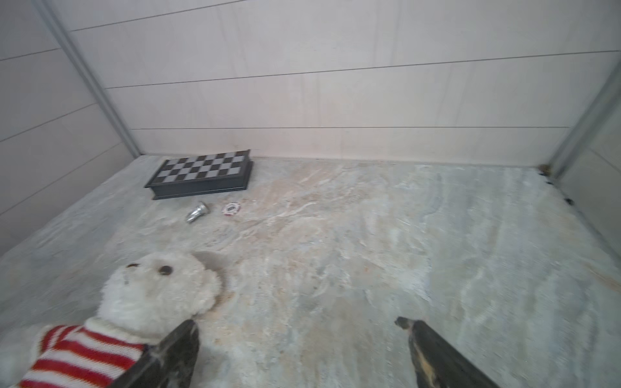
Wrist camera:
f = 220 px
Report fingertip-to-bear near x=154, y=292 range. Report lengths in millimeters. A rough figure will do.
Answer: Approximately 270 mm.
